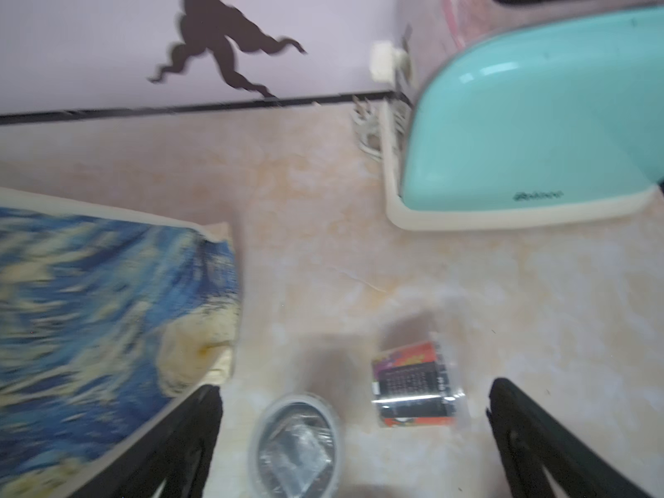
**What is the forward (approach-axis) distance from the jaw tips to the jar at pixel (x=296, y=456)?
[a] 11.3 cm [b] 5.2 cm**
[b] 5.2 cm

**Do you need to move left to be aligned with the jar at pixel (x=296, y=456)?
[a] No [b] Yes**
[b] Yes

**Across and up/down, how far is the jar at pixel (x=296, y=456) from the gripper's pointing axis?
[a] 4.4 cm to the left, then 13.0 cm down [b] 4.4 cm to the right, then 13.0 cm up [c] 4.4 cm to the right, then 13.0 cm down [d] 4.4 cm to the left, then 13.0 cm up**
[a] 4.4 cm to the left, then 13.0 cm down

